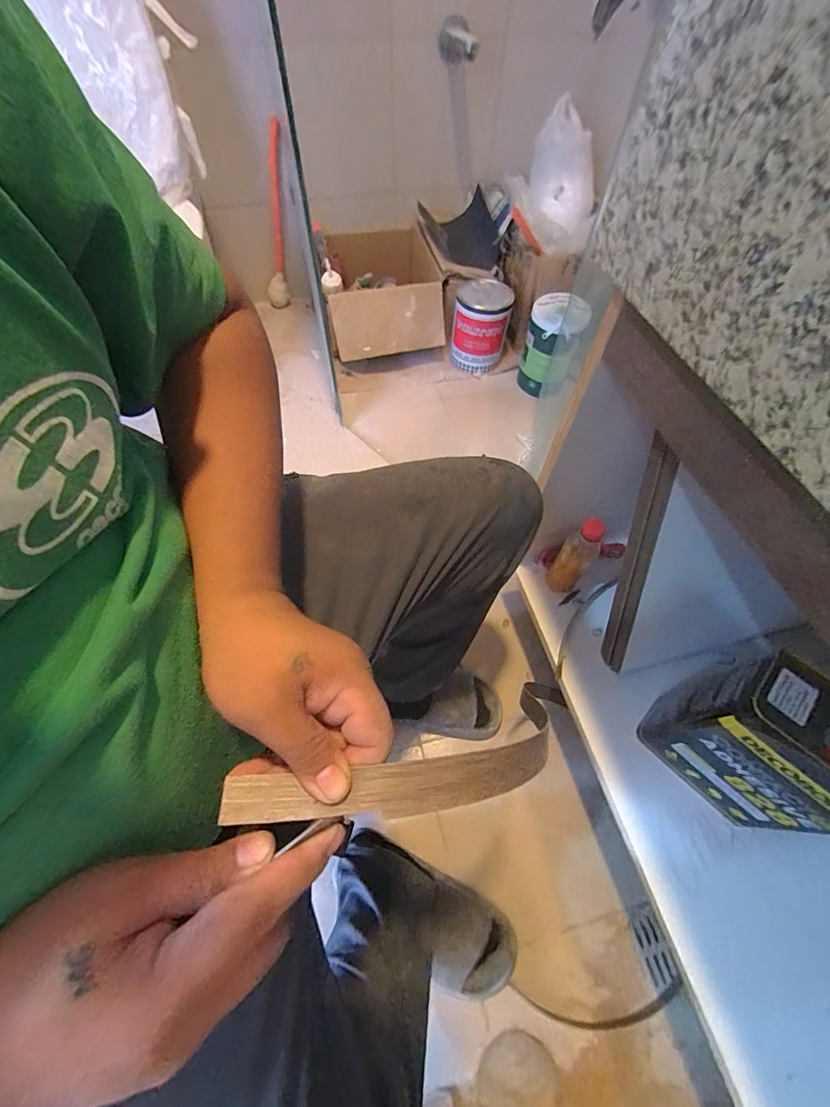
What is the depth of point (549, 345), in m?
1.113
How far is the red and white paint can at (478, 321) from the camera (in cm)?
125.6
